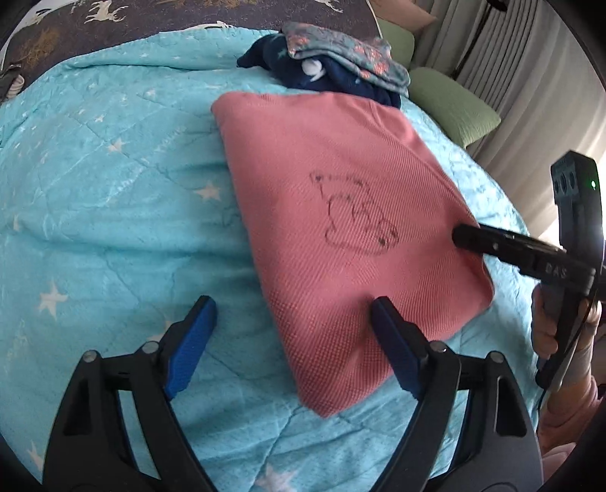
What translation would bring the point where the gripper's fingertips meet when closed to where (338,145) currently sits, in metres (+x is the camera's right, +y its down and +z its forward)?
(0.032, -0.101, 0.023)

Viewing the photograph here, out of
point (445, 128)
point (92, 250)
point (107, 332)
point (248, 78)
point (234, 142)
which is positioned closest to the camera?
point (107, 332)

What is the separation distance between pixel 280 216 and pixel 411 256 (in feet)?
0.255

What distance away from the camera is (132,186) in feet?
0.461

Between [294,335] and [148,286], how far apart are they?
81 mm

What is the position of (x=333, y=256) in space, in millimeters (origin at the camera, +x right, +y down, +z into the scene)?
(18, 8, 104)

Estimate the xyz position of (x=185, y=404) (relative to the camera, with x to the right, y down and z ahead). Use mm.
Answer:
(-48, 74, 77)

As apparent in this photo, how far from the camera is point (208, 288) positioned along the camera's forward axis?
0.376 feet

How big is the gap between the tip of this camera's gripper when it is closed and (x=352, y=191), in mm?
72

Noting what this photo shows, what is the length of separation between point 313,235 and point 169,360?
0.079 meters

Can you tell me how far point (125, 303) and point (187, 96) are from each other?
275mm

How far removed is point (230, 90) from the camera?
26.9cm

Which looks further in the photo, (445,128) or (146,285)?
(445,128)

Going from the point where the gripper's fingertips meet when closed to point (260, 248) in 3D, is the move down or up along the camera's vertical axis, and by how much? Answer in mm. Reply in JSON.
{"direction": "up", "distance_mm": 31}

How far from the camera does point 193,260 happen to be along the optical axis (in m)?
0.121

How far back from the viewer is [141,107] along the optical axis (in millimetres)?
220

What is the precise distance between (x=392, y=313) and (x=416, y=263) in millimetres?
47

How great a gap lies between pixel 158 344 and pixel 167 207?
3.66 inches

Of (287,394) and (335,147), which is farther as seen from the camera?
(335,147)

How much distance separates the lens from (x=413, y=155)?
170mm

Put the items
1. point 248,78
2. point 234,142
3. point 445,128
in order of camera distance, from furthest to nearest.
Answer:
point 445,128 > point 248,78 > point 234,142

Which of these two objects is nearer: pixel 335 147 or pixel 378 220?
pixel 378 220

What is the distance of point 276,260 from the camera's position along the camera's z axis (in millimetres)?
101

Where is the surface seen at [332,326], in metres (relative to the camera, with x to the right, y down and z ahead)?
(0.016, 0.036, 0.091)

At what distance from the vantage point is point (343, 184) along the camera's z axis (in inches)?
5.18

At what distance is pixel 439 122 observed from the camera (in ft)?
2.605

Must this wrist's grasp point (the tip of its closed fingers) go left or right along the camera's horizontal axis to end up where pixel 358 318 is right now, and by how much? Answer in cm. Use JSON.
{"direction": "right", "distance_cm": 2.9}
